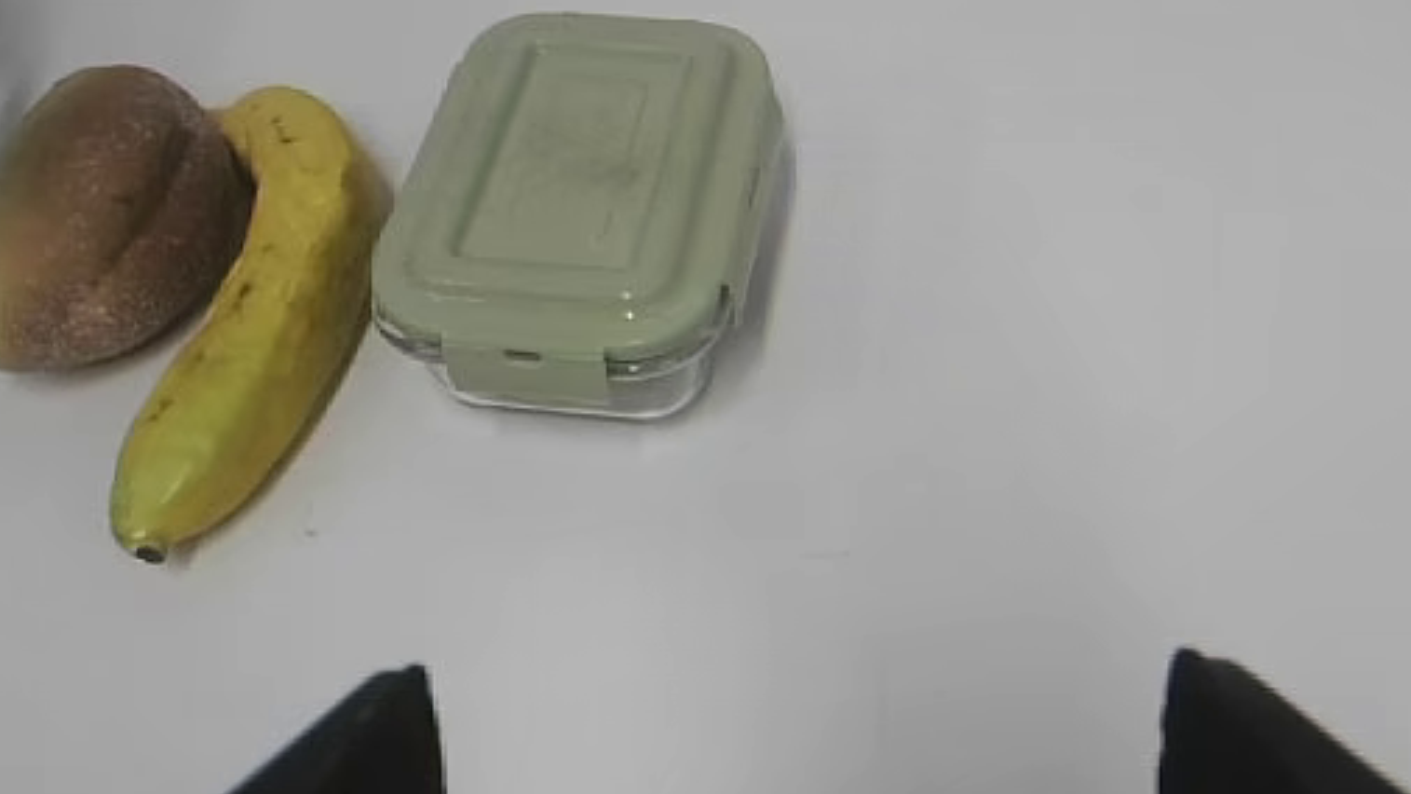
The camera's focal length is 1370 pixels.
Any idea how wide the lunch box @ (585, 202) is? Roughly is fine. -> 11 cm
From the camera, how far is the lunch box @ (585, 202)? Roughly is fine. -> 40 cm
